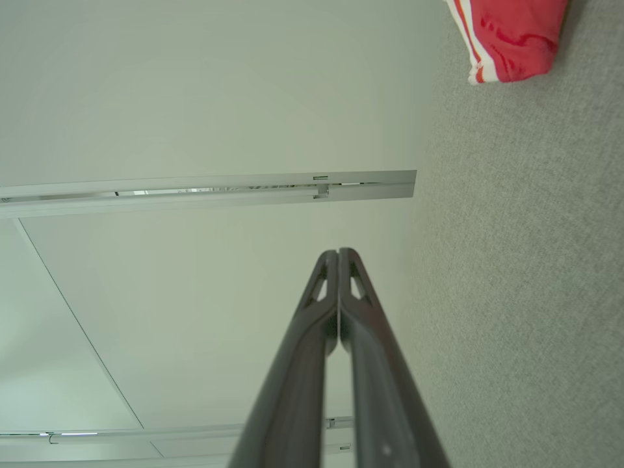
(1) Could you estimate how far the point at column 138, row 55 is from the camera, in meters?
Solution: 0.636
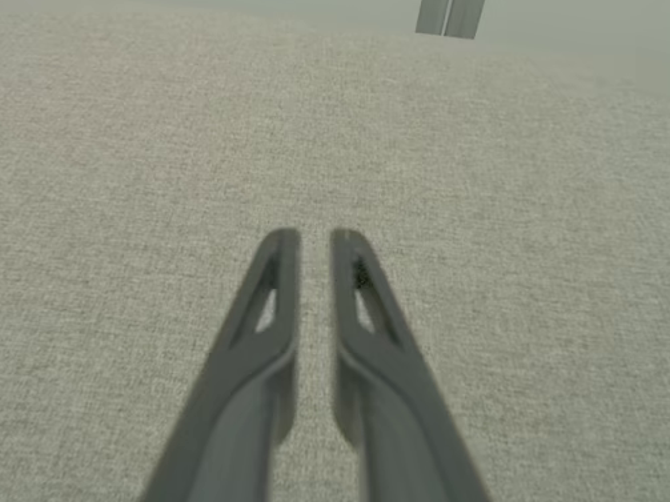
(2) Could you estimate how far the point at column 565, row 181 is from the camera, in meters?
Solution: 0.306
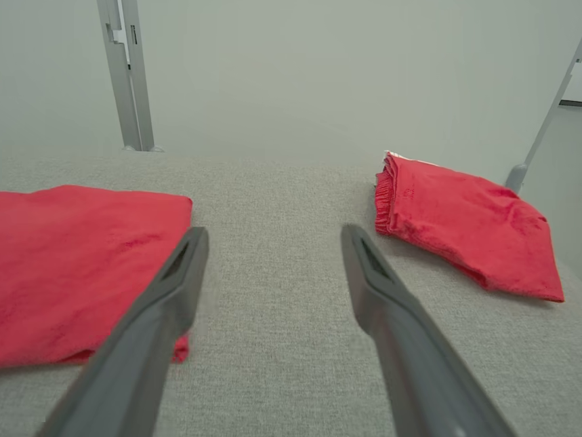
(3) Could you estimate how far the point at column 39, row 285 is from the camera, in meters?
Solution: 0.199
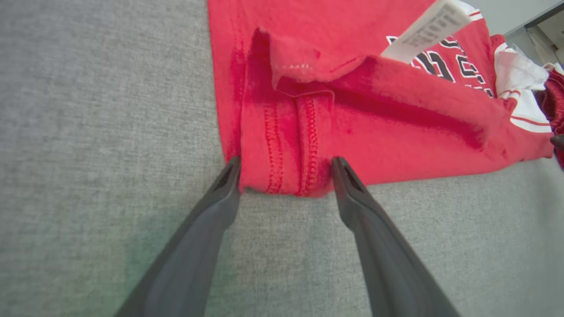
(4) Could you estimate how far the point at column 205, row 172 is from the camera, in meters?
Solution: 0.091
